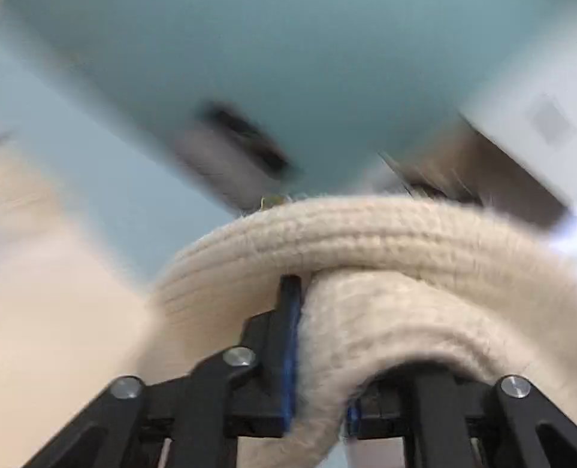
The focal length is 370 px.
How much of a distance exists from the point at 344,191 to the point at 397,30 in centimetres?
86.1

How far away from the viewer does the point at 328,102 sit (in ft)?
5.200

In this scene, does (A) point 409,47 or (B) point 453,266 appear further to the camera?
(A) point 409,47

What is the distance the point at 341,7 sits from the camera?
130.9cm

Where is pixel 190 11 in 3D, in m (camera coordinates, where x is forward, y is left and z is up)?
(1.282, 0.433, 0.894)

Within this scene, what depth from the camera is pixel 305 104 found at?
1585 mm

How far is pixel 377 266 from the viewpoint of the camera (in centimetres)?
10.3

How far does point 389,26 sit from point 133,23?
3.649ft

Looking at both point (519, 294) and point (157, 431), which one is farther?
point (519, 294)

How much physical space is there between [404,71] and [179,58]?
1.011 meters

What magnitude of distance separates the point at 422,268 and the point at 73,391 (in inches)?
8.93

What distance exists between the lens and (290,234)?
0.113 meters

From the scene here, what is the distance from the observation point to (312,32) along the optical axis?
1377mm

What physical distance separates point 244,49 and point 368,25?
54.3 centimetres

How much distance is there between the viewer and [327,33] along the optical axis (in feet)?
4.535

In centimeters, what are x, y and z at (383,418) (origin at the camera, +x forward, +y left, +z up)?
(7.5, -2.0, -4.3)

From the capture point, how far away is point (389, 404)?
0.079 m

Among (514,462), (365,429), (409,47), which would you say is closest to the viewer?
(514,462)

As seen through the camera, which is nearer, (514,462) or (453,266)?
(514,462)

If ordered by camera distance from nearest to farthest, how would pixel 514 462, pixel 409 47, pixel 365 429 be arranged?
pixel 514 462 < pixel 365 429 < pixel 409 47

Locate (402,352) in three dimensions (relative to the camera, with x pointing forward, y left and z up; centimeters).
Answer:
(8.4, -2.7, -3.0)

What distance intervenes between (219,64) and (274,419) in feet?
5.208

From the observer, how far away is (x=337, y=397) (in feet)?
0.282
